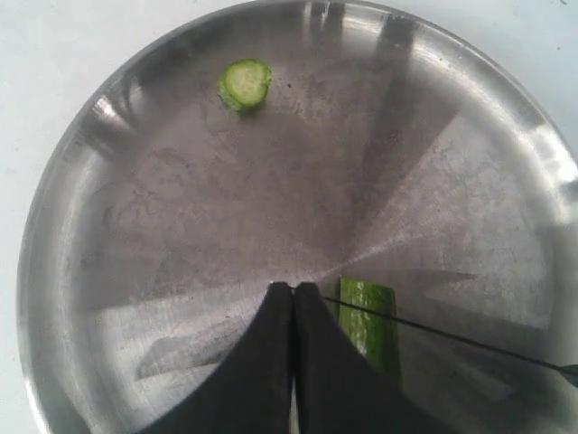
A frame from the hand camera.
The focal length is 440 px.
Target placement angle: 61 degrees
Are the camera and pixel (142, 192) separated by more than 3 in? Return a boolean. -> True
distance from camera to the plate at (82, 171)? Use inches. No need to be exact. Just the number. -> 7
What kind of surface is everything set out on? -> It all rests on a pale, whitish surface.
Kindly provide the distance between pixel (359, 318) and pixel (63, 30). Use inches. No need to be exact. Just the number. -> 7
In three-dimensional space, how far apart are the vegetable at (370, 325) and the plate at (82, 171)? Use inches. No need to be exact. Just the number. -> 5
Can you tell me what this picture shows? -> A round metal plate holds a green vegetable piece and a separate round slice, with a thin dark blade over the longer piece and a dark gripper shape at the bottom.
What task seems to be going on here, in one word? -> Cutting
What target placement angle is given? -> 61 degrees
